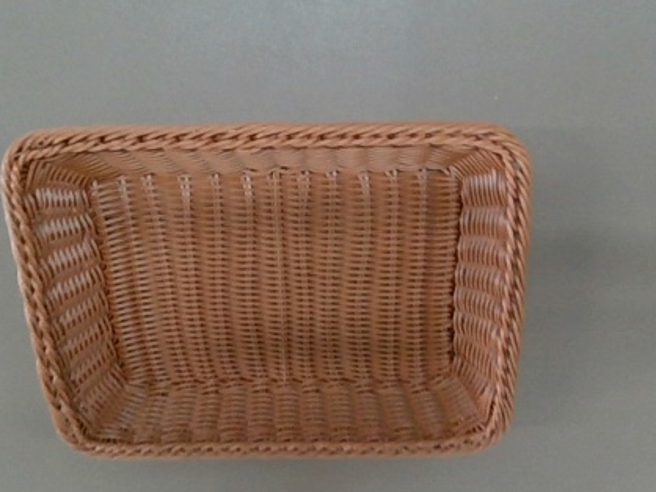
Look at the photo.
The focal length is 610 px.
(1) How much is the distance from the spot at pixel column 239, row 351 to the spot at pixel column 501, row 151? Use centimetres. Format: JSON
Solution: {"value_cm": 25.3}
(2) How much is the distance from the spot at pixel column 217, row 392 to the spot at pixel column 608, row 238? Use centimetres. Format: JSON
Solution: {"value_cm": 32.9}
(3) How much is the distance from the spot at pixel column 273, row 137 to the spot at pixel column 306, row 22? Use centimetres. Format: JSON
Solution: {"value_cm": 9.3}
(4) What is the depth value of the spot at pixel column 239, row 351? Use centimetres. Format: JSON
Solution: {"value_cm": 48.8}
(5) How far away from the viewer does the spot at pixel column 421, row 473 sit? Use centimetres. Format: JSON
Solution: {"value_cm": 52.0}
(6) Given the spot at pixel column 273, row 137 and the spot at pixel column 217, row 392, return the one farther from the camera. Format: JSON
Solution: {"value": "spot at pixel column 217, row 392"}
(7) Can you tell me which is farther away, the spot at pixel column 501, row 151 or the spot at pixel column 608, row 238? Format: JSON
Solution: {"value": "spot at pixel column 608, row 238"}
